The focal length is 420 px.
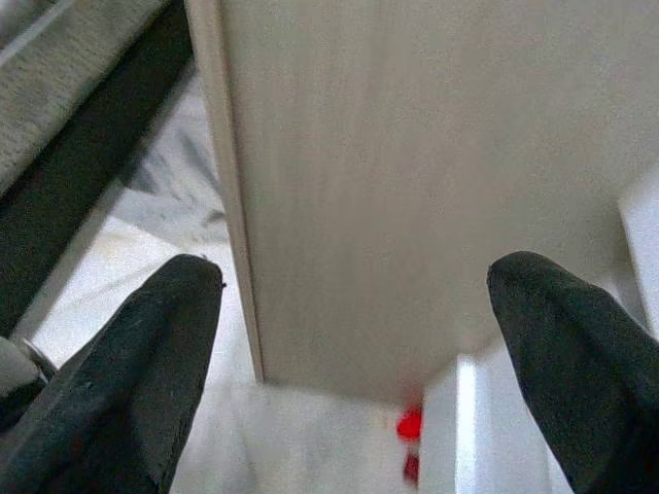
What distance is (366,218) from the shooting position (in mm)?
308

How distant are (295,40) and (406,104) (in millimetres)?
64

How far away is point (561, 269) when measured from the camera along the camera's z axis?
8.8 centimetres

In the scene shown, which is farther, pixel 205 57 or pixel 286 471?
pixel 286 471

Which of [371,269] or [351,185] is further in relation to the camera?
[371,269]

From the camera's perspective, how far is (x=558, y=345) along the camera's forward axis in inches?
2.97

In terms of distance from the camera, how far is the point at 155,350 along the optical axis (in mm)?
64

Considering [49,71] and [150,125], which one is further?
[150,125]

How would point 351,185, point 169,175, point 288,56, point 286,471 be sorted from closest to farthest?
point 288,56 → point 351,185 → point 286,471 → point 169,175

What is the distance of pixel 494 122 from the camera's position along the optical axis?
0.22m

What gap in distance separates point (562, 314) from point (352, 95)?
17.6 centimetres

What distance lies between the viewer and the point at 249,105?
241mm

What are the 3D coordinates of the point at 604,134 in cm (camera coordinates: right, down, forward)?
(13.7, -5.4, 20.9)

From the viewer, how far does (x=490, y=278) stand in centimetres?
10.5

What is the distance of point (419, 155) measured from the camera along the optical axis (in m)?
0.25

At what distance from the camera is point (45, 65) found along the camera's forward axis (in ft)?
2.20

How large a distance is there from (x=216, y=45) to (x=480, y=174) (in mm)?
162

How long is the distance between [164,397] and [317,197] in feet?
0.78

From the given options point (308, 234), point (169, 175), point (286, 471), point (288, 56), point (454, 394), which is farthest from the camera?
point (169, 175)

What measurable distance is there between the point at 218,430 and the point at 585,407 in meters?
0.67

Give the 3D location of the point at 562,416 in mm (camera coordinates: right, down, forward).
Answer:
(43, 32, 77)

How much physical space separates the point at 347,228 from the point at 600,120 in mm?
176

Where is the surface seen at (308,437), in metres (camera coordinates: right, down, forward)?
(-0.033, 0.306, 0.659)
